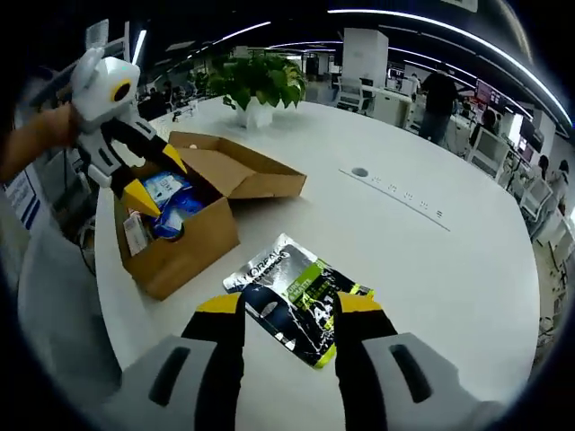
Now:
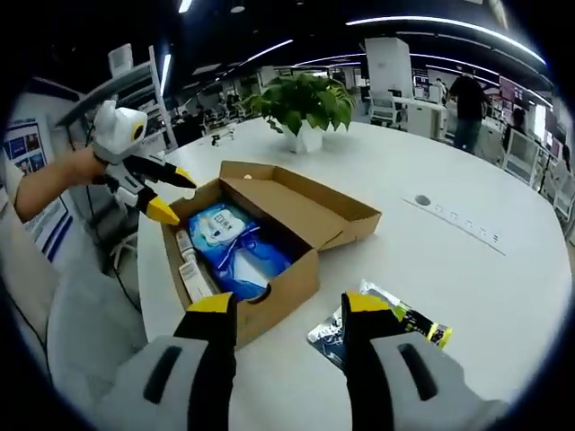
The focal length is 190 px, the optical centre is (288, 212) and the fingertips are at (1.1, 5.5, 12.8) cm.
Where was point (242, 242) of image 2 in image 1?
[177, 199]
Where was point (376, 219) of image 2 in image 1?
[301, 181]
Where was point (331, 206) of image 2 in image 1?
[251, 164]
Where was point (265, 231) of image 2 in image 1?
[196, 190]
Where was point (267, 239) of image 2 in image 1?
[198, 197]
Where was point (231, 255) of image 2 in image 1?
[165, 210]
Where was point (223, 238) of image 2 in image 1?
[163, 198]
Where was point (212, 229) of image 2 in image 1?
[156, 191]
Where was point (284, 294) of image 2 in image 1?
[199, 241]
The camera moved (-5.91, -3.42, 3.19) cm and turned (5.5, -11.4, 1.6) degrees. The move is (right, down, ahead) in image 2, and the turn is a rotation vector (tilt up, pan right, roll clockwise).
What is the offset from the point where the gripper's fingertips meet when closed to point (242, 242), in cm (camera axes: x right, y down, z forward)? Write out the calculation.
Match in image 1: (177, 199)
Lens distortion: too large to triangulate
Depth by eye ≈ 27.9 cm
Right of the camera ≈ -6.9 cm
Down from the camera ≈ 4.5 cm
From the fingertips = (right, down, depth) - fingertips = (-6.9, 4.5, 27.9) - (1.1, 5.5, 12.8) = (-8.0, -1.0, 15.1) cm
Is that point where the fingertips would close? no
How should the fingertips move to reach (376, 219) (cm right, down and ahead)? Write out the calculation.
Match in image 1: (301, 181)
Lens distortion: too large to triangulate
Depth by eye ≈ 27.3 cm
Right of the camera ≈ 13.8 cm
Down from the camera ≈ 1.1 cm
From the fingertips = (right, down, depth) - fingertips = (13.8, 1.1, 27.3) - (1.1, 5.5, 12.8) = (12.7, -4.4, 14.5) cm
Is that point where the fingertips would close? no
